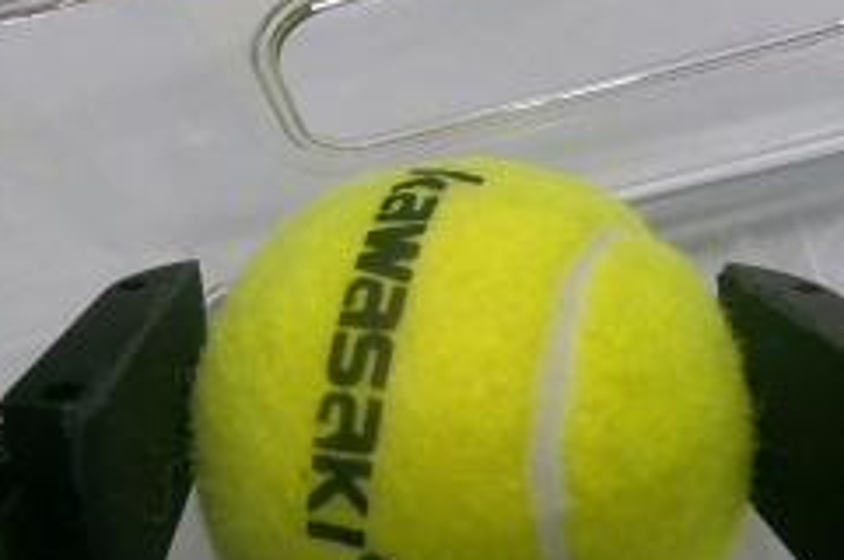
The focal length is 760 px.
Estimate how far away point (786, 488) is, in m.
0.094
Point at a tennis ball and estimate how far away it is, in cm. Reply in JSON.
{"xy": [474, 407], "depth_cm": 7.5}
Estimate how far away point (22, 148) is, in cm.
16.4
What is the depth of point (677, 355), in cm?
8.3
